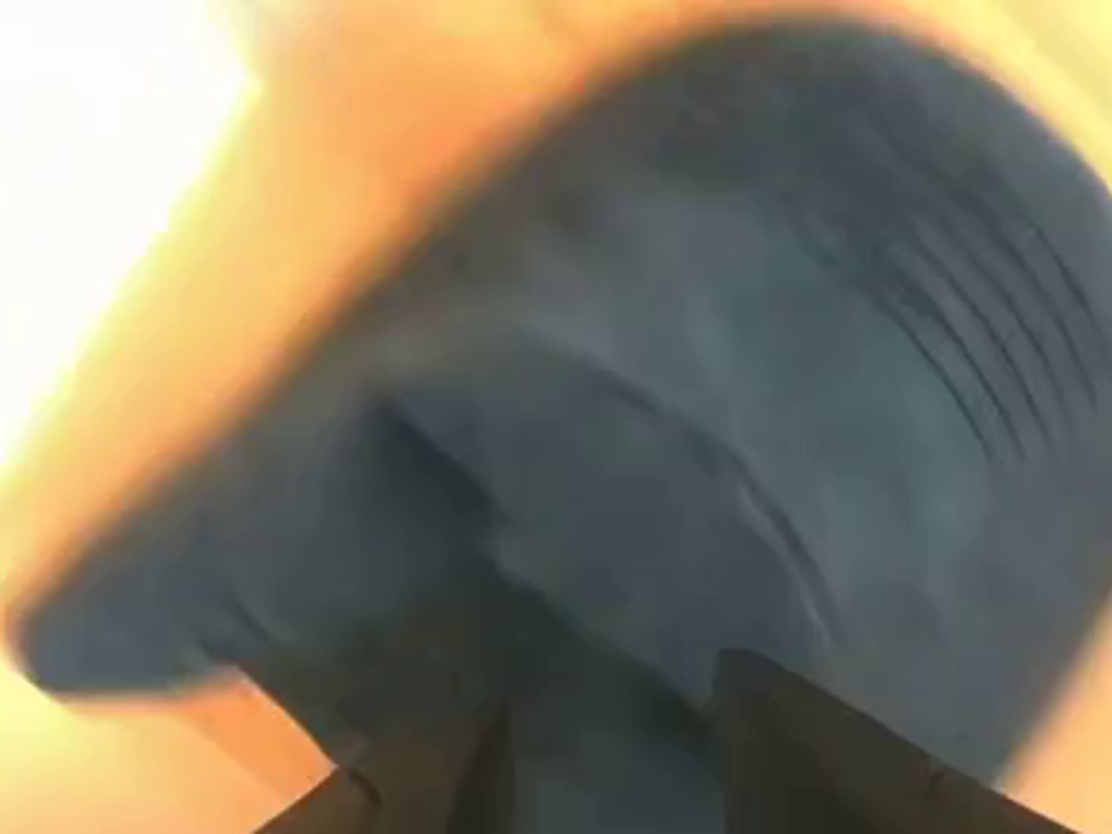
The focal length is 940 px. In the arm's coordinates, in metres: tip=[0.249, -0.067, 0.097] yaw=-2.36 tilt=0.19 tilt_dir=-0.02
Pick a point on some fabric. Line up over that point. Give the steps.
Fabric: at (774, 435)
Going straight down, the gripper lands at: (633, 577)
Offset right in the image: about 0.023 m
Offset up in the image: about 0.023 m
Image right, in the arm's axes = (cos(yaw), sin(yaw)) = (cos(-2.36), sin(-2.36)) = (-0.710, -0.704)
Image up, in the arm's axes = (-sin(yaw), cos(yaw)) = (0.704, -0.710)
Move = offset right * image right + offset up * image up = 0.023 * (-0.710, -0.704) + 0.023 * (0.704, -0.710) = (0.000, -0.033) m
Target = tip + move = (0.249, -0.067) + (0.000, -0.033) = (0.249, -0.100) m
Distance to move = sqrt(0.000^2 + (-0.033)^2) = 0.033 m
Already lined up (within 0.02 m)? 0.033 >= 0.02, so no
